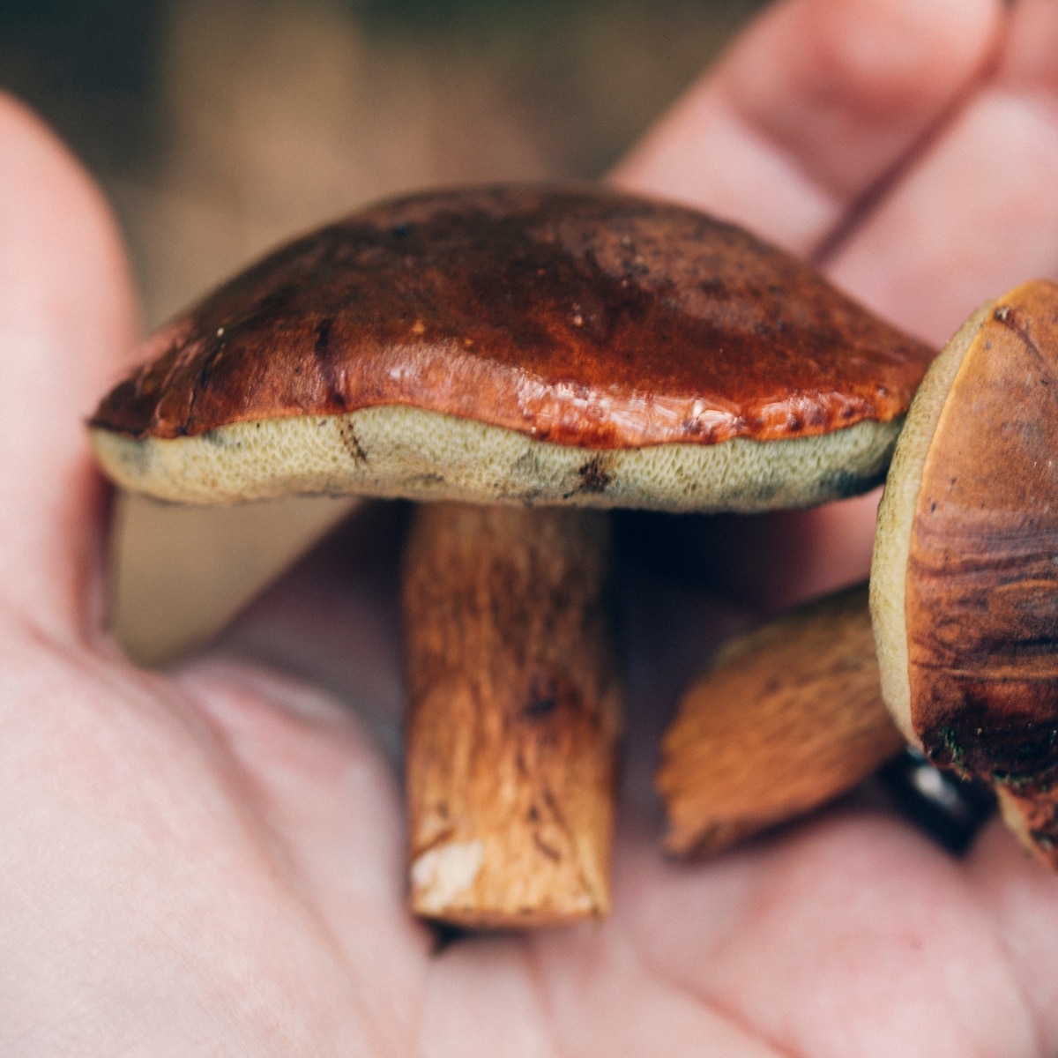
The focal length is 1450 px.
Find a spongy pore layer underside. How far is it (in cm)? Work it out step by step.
Pixel: (492, 462)
Edge pixels: (99, 456), (879, 469)
Size in the image = √((879 − 99)² + (469 − 456)²) = 780 px
Physical size ≈ 6.5 cm
Distance from the camera = focal length × physical size / size in the image = 1450 × 6.5 / 780 = 12.1 cm
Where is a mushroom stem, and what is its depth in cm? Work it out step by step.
Pixel: (508, 715)
Edge pixels: (504, 509), (511, 925)
Size in the image = √((511 − 504)² + (925 − 509)²) = 416 px
Physical size ≈ 4.2 cm
Distance from the camera = focal length × physical size / size in the image = 1450 × 4.2 / 416 = 14.6 cm
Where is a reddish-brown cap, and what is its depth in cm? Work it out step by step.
Pixel: (517, 365)
Edge pixels: (97, 409), (929, 359)
Size in the image = √((929 − 97)² + (409 − 359)²) = 834 px
Physical size ≈ 6.9 cm
Distance from the camera = focal length × physical size / size in the image = 1450 × 6.9 / 834 = 12.0 cm
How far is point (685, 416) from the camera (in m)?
0.115
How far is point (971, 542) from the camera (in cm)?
11.4
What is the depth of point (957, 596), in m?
0.114
